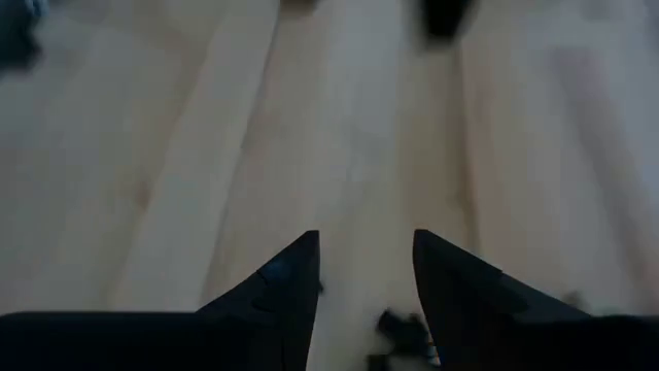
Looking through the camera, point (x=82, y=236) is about 18.5 centimeters away.
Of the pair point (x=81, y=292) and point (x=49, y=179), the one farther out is point (x=49, y=179).
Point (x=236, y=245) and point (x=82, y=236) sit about 8.8 centimeters from each other.
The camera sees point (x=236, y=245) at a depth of 18.0 centimeters.
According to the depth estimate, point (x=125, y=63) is 24.7 centimeters from the camera.
